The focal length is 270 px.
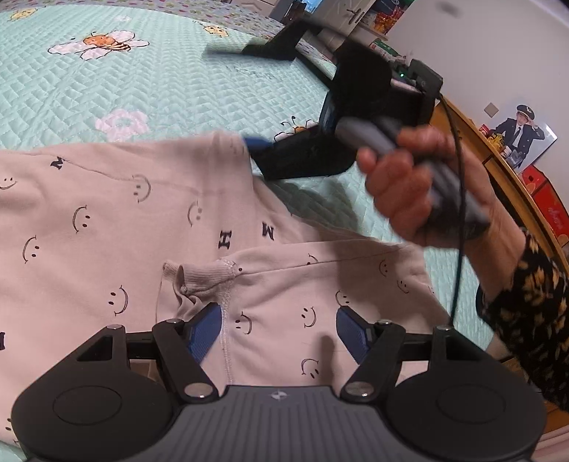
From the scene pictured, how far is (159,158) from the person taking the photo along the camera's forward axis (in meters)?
0.181

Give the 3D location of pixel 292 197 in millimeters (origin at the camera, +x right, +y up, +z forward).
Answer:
(7, 30, 249)

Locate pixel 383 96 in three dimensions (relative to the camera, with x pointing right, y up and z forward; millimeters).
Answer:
(64, 88, 153)

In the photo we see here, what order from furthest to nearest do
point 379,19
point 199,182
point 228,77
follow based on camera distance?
point 379,19
point 228,77
point 199,182

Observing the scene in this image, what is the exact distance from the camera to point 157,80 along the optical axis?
0.274 metres

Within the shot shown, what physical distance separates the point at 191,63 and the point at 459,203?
0.408m

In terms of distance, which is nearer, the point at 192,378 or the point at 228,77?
the point at 192,378

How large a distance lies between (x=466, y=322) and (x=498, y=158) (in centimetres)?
104.8

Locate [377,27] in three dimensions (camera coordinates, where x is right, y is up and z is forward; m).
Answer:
(0.898, 1.962, 1.973)

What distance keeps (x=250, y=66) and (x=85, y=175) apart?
428mm

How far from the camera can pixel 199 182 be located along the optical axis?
18.7 cm

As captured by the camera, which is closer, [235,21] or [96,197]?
[96,197]

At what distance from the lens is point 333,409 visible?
0.050 m

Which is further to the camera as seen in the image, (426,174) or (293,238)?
(293,238)

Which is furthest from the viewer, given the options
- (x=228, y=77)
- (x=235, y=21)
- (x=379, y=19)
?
(x=379, y=19)

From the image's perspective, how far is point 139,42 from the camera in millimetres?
330

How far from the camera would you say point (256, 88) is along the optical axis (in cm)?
39.1

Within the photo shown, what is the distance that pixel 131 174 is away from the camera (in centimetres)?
16.3

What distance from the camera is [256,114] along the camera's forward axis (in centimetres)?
32.8

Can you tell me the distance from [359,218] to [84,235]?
0.256 metres

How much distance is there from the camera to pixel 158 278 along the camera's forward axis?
5.44 inches

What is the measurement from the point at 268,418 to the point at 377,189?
0.481ft

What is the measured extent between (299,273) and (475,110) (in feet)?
6.401
